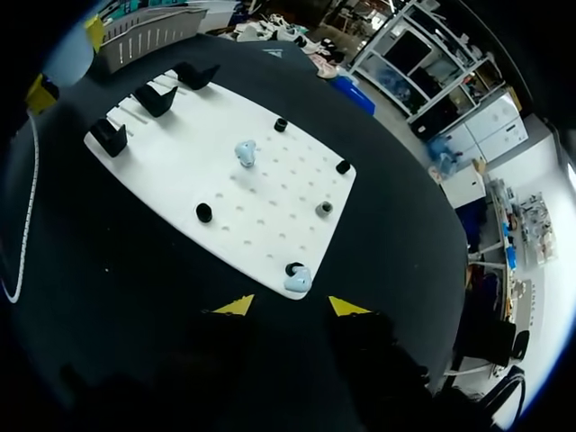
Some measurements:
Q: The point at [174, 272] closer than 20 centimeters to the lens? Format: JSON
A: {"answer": true}
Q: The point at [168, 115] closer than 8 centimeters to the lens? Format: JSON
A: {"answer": false}
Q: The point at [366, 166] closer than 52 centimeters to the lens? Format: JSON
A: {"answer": true}
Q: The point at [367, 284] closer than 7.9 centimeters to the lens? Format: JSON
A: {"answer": false}
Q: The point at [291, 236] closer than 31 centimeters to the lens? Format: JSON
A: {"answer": true}
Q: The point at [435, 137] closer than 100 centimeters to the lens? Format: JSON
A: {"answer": false}
